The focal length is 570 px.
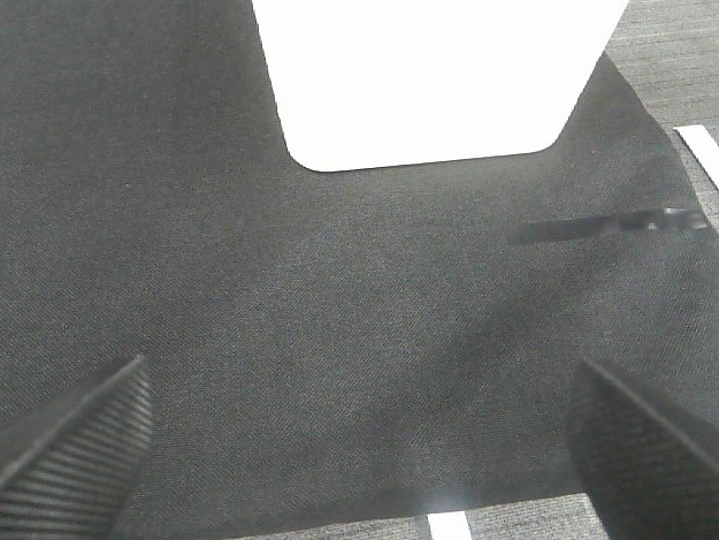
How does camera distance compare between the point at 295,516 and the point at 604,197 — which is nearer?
the point at 295,516

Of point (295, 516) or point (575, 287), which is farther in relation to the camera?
point (575, 287)

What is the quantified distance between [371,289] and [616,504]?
267 millimetres

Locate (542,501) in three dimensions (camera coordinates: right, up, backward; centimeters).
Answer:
(9.4, -11.8, -30.2)

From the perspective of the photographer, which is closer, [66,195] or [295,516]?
[295,516]

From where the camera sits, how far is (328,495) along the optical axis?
30.2 cm

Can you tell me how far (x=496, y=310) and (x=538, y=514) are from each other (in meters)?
0.114

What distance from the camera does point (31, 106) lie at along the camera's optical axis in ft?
1.506

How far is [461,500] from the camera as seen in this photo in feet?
0.988

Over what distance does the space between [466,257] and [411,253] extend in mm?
36

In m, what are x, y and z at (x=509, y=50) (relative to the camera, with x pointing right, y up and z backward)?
(0.087, 0.128, -0.331)

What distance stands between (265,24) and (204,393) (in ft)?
0.674

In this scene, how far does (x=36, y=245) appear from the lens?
1.263ft

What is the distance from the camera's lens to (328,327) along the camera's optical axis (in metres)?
0.350

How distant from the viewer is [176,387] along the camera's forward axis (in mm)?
332

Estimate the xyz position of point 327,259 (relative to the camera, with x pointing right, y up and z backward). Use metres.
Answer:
(-0.021, 0.007, -0.376)

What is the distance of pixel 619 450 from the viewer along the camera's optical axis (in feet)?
0.327

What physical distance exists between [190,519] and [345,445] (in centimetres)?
8.5

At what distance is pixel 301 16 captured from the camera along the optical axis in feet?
0.978

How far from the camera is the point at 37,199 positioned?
406 millimetres

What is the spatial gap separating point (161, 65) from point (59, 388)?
0.284m
